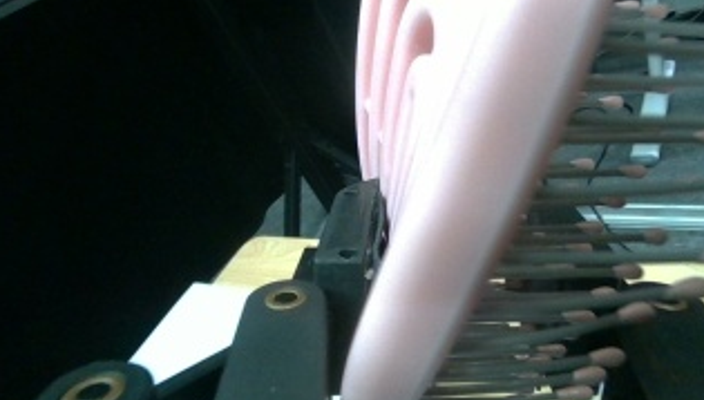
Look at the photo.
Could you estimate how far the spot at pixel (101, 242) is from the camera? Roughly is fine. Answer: Approximately 111 cm
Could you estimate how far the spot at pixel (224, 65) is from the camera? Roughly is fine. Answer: Approximately 138 cm
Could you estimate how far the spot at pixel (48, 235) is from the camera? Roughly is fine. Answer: Approximately 102 cm
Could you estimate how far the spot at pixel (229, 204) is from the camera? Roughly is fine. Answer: Approximately 141 cm
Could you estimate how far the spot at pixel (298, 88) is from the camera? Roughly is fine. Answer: Approximately 148 cm
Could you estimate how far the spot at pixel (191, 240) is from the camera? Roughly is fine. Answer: Approximately 130 cm
